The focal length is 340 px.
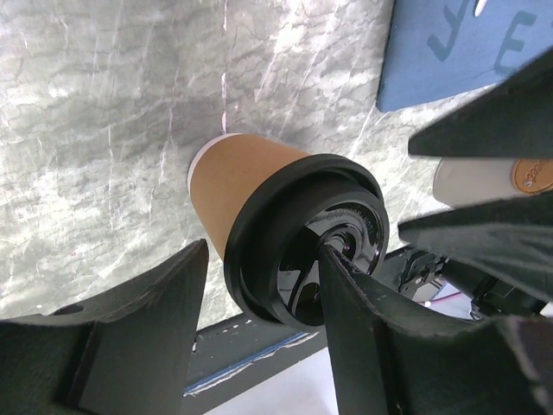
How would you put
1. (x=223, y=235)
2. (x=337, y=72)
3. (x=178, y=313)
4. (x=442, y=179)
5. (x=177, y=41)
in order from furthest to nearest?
(x=442, y=179), (x=337, y=72), (x=177, y=41), (x=223, y=235), (x=178, y=313)

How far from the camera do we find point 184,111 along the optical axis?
19.4 cm

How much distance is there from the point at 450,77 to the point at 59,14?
290mm

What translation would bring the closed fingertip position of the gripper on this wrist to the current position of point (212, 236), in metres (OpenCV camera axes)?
(-0.024, -0.005, 0.016)

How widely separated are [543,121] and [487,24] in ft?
0.737

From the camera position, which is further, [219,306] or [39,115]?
[219,306]

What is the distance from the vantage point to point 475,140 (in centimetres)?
14.6

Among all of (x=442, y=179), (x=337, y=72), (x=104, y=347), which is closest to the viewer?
(x=104, y=347)

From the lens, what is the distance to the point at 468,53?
0.295 meters

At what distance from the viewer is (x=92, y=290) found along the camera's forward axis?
0.221 meters

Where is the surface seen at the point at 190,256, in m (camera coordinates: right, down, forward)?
(-0.031, 0.017, 0.122)

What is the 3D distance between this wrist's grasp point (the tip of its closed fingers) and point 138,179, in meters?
0.098

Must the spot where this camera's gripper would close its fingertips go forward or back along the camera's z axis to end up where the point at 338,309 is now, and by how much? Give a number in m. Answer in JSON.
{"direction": "back", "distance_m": 0.046}

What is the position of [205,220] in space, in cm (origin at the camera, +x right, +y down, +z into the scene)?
(-3.7, 0.5, 17.7)

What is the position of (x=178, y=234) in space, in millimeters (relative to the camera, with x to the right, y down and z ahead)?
(-67, 17, 235)

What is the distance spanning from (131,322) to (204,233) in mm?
175

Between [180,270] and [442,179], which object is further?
[442,179]

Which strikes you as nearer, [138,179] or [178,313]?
[178,313]

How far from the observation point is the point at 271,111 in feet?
0.740

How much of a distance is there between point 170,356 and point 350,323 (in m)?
0.054

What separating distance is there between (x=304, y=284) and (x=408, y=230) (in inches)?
1.91

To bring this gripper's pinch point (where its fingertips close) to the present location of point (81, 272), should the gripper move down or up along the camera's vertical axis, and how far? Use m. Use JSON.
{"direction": "down", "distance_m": 0.022}

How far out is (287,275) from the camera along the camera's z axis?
5.52 inches

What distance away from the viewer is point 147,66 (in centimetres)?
17.3

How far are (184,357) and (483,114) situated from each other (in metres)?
0.146

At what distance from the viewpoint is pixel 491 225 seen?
110 millimetres

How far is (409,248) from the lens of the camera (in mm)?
434
